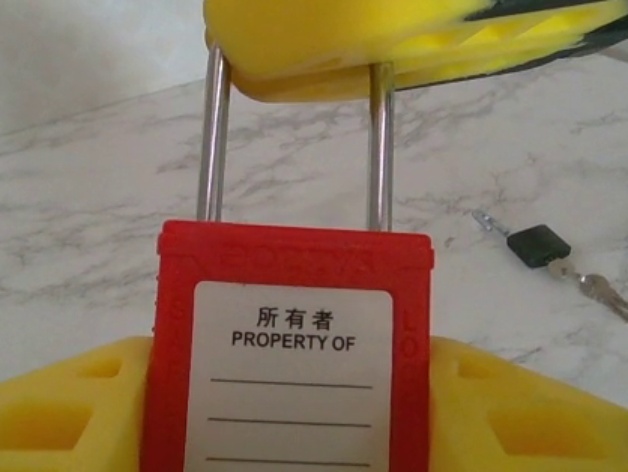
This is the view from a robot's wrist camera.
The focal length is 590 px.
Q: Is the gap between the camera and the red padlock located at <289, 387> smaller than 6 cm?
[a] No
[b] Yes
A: [a] No
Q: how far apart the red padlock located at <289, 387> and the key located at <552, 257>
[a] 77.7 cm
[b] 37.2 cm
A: [b] 37.2 cm
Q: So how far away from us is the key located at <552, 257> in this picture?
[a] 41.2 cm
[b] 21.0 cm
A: [a] 41.2 cm
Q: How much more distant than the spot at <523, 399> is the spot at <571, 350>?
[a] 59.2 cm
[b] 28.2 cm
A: [b] 28.2 cm
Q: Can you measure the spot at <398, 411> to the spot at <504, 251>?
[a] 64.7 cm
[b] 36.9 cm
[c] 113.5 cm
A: [b] 36.9 cm
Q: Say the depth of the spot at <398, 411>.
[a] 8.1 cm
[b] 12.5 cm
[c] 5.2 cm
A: [a] 8.1 cm
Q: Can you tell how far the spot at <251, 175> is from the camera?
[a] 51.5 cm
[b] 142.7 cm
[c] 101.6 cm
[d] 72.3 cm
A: [a] 51.5 cm
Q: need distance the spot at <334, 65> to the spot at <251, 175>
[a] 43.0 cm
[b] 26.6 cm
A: [a] 43.0 cm
